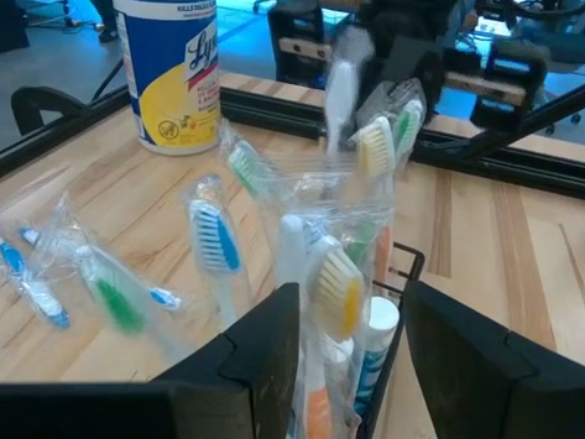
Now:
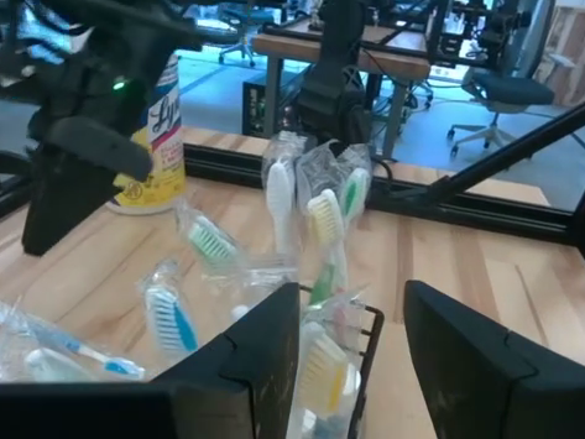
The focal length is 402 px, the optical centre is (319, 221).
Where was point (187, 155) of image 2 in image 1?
[223, 98]
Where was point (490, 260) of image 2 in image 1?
[532, 217]
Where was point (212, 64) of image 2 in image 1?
[246, 14]
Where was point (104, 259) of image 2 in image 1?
[142, 195]
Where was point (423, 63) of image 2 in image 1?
[470, 13]
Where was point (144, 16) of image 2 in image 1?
out of view
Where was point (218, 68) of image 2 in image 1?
[252, 18]
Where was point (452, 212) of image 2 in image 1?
[494, 166]
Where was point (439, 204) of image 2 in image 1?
[482, 158]
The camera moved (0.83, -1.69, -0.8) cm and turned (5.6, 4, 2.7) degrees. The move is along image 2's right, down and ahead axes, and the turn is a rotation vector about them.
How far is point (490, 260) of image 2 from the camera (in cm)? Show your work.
Match in image 1: (532, 217)
Lens distortion: small
With the camera's turn undone = (532, 217) rotated by (-5.6, -4, -2.7) degrees = (498, 247)
Parallax in y = 247 - 260 = -13 px
Pixels from centre = 247 - 221 = 26 px
Depth = (focal length * move down - pixels from centre * move ahead) / parallax = (402 * (-1.69) - 26 * (-0.8)) / (-13) = (-679.38 - (-20.8)) / (-13) = -658.58 / (-13) = 50.7 cm
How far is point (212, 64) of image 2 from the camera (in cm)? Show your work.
Match in image 1: (246, 14)
Lens distortion: small
With the camera's turn undone = (246, 14) rotated by (-5.6, -4, -2.7) degrees = (212, 63)
Parallax in y = 63 - 64 = -1 px, too small to triangulate
Depth: about 426.5 cm
